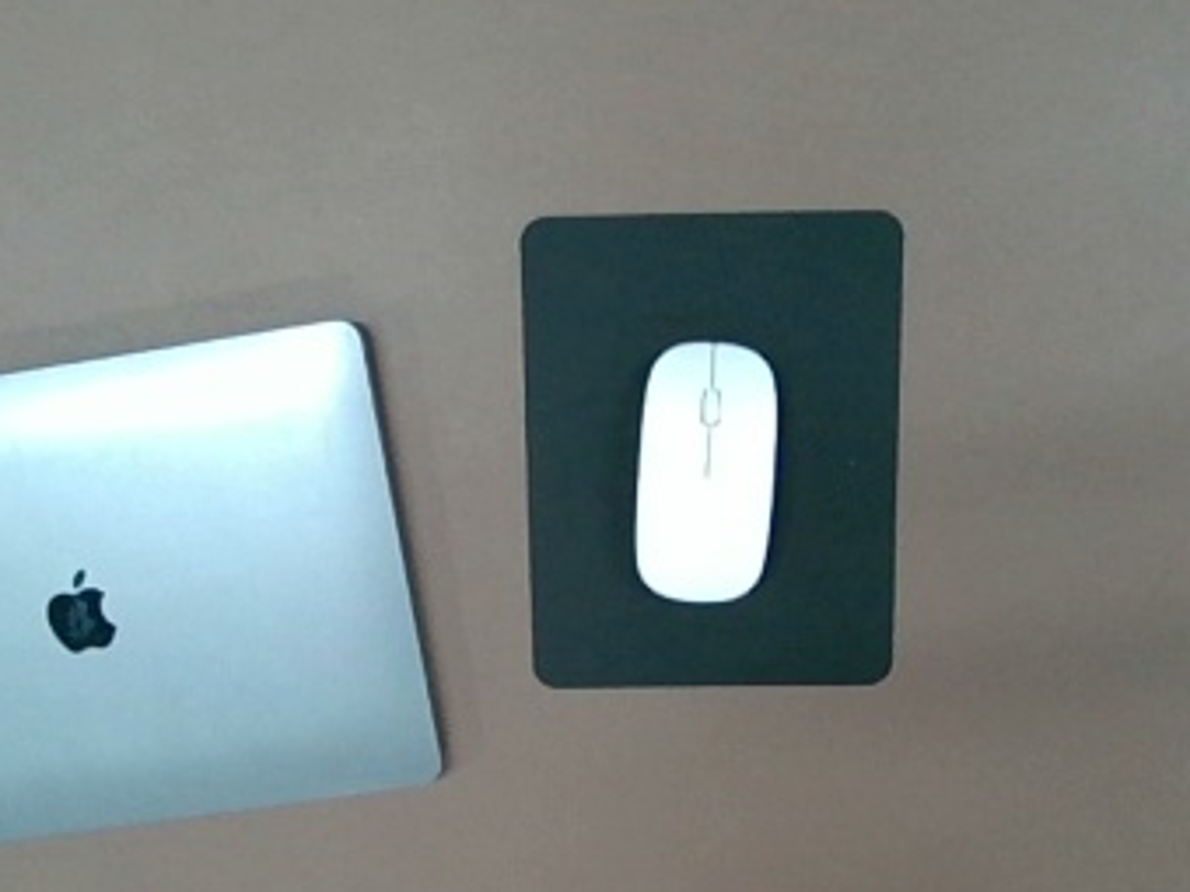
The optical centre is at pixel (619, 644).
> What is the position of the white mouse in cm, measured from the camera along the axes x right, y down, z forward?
4.1, -10.4, 57.8
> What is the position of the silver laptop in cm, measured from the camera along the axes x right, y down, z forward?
-23.6, -2.4, 61.3
